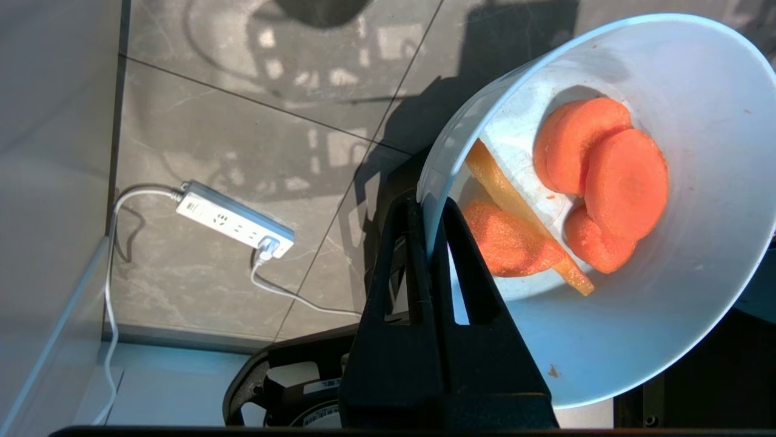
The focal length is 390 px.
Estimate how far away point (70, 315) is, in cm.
50.0
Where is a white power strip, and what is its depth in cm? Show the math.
Pixel: (206, 205)
Edge pixels: (183, 195), (291, 245)
Size in pixels = √((291 − 183)² + (245 − 195)²) = 119 px
Actual size ≈ 20.3 cm
Depth = focal length × actual size ÷ size in pixels = 390 × 20.3 ÷ 119 = 66.5 cm
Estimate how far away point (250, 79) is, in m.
0.568
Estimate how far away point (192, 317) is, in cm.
88.0
